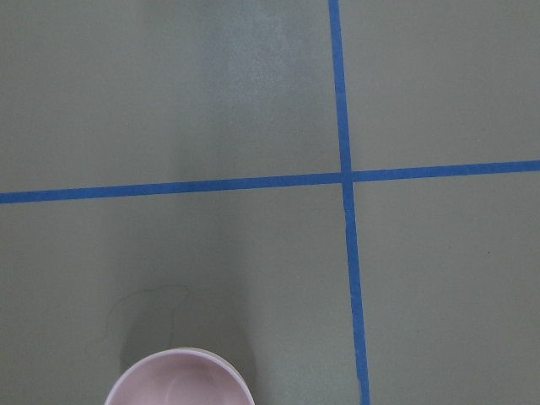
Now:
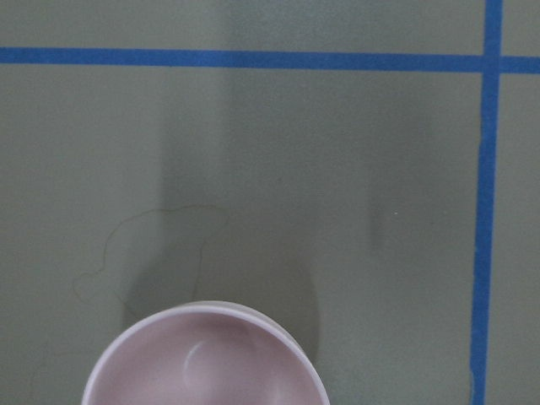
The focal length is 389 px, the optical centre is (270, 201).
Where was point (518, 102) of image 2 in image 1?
[366, 199]
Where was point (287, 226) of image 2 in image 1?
[228, 293]
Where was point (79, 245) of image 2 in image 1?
[88, 320]
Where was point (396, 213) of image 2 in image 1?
[298, 277]
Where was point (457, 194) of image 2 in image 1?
[336, 261]
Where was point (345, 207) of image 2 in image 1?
[265, 276]
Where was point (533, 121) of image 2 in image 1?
[377, 210]
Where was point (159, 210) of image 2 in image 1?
[142, 290]
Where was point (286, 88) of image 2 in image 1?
[220, 202]
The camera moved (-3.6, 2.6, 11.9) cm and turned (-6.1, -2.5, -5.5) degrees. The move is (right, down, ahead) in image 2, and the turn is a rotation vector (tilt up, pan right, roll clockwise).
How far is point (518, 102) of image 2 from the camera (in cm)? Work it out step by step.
Match in image 1: (366, 199)
Lens distortion: small
With the camera's turn undone = (366, 199) rotated by (6.1, 2.5, 5.5) degrees = (386, 167)
Disparity in x = 386 - 518 = -132 px
Pixels from centre = 386 - 270 = 116 px
Depth = (focal length * move right - pixels from centre * move ahead) / disparity = (389 * (-3.6) - 116 * 11.9) / (-132) = (-1400.4 - 1380.4) / (-132) = -2780.8 / (-132) = 21.1 cm
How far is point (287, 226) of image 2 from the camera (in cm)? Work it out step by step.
Match in image 1: (228, 293)
Lens distortion: small
With the camera's turn undone = (228, 293) rotated by (6.1, 2.5, 5.5) degrees = (239, 246)
Disparity in x = 239 - 287 = -48 px
Pixels from centre = 239 - 270 = -31 px
Depth = (focal length * move right - pixels from centre * move ahead) / disparity = (389 * (-3.6) - (-31) * 11.9) / (-48) = (-1400.4 - (-368.9)) / (-48) = -1031.5 / (-48) = 21.5 cm
